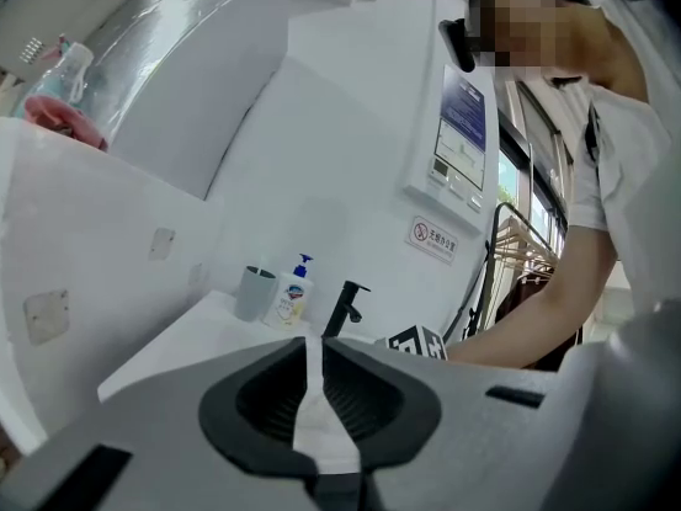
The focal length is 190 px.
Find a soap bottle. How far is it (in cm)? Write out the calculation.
Position in the image: (294, 288)
Edges: (277, 286), (306, 297)
Apparent size = √((306 - 277)² + (297 - 286)²) = 31 px
True size ≈ 7.7 cm
Distance from the camera = focal length × true size / apparent size = 190 × 7.7 / 31 = 47.2 cm
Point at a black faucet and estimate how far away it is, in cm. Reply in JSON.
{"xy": [344, 308], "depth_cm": 48.3}
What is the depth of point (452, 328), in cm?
62.8
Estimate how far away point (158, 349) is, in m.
0.202
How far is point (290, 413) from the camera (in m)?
0.077
